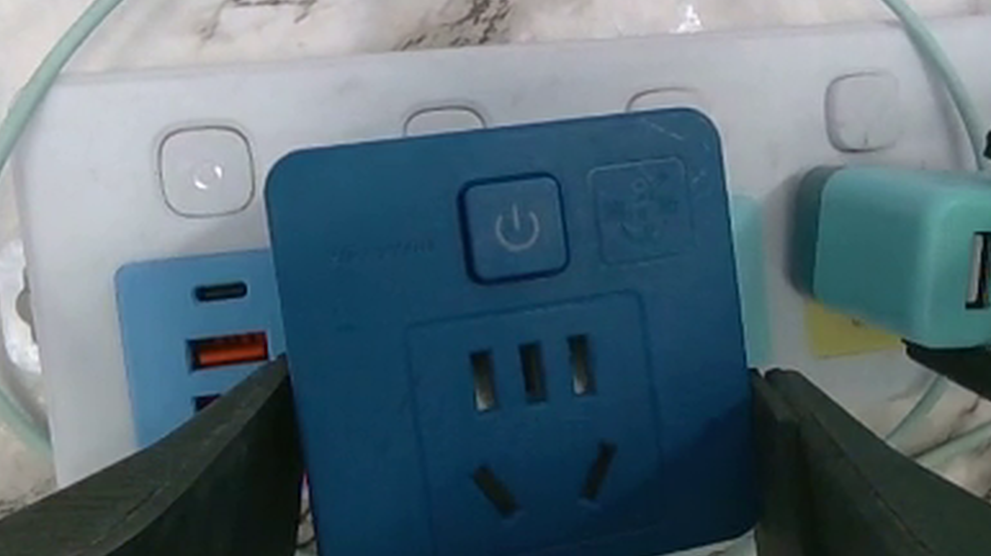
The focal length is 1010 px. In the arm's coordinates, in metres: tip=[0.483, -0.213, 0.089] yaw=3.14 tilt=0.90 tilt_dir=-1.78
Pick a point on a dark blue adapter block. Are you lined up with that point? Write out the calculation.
Dark blue adapter block: at (513, 359)
Where the gripper would land, going straight down: (539, 392)
Offset right in the image ~ -0.008 m
Offset up in the image ~ 0.007 m
Image right, in the arm's axes = (cos(yaw), sin(yaw)) = (cos(3.14), sin(3.14)) = (-1.000, 0.002)
Image up, in the arm's axes = (-sin(yaw), cos(yaw)) = (-0.002, -1.000)
Move = offset right * image right + offset up * image up = -0.008 * (-1.000, 0.002) + 0.007 * (-0.002, -1.000) = (0.008, -0.007) m
Goal = tip + move = (0.483, -0.213) + (0.008, -0.007) = (0.491, -0.220) m
Distance to move = sqrt(0.008**2 + (-0.007)**2) = 0.011 m
Lined up (within 0.02 m)? 0.011 < 0.02, so yes
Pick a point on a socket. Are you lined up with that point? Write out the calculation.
Socket: at (528, 86)
Where the gripper would land, going straight down: (539, 392)
Offset right in the image ~ 0.006 m
Offset up in the image ~ 0.052 m
Image right, in the arm's axes = (cos(yaw), sin(yaw)) = (cos(3.14), sin(3.14)) = (-1.000, 0.002)
Image up, in the arm's axes = (-sin(yaw), cos(yaw)) = (-0.002, -1.000)
Move = offset right * image right + offset up * image up = 0.006 * (-1.000, 0.002) + 0.052 * (-0.002, -1.000) = (-0.006, -0.052) m
Goal = tip + move = (0.483, -0.213) + (-0.006, -0.052) = (0.477, -0.265) m
Distance to move = sqrt((-0.006)**2 + (-0.052)**2) = 0.052 m
Lined up (within 0.02 m)? 0.052 >= 0.02, so no
